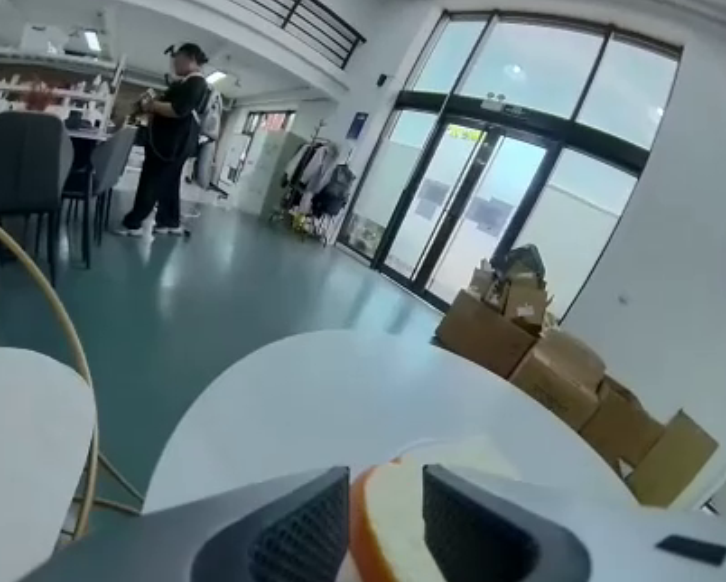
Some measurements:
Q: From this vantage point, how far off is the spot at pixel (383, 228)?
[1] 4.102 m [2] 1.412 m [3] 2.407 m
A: [1]
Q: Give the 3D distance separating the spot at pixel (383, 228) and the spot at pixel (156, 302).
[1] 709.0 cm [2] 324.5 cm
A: [2]
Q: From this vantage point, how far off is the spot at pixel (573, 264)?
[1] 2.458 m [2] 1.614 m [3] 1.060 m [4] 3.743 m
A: [1]
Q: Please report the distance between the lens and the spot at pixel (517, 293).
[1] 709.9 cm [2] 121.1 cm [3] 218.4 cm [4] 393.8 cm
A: [3]
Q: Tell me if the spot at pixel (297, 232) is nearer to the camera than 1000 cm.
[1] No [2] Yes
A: [2]
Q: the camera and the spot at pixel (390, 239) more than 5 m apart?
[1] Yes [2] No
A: [2]
